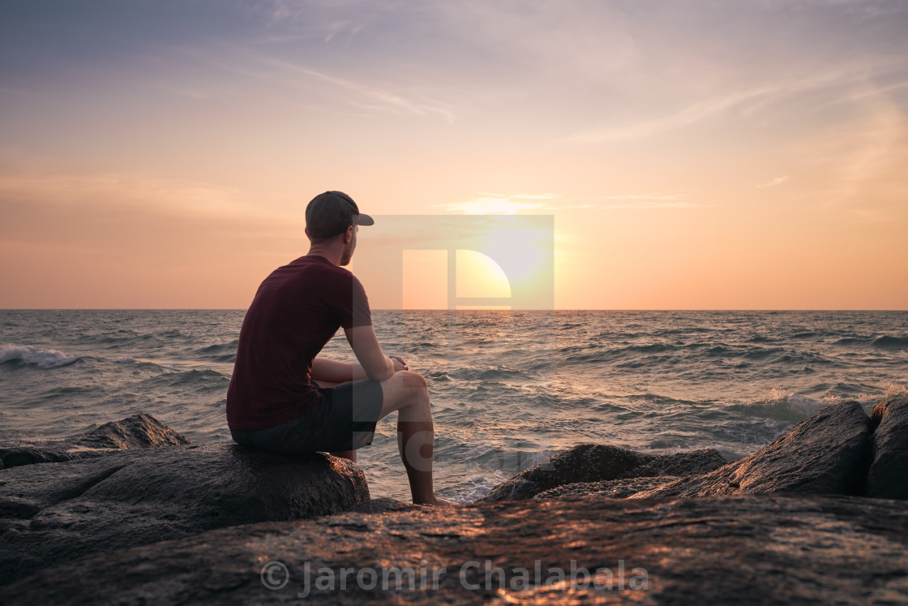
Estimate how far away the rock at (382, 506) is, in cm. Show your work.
Edge pixels: (350, 510), (415, 504)
Physical size ≈ 35.1 cm
Size in the image = √((415 − 350)² + (510 − 504)²) = 65 px
Focal length ≈ 560 px
Depth = focal length × physical size / size in the image = 560 × 35.1 / 65 = 302.4 cm
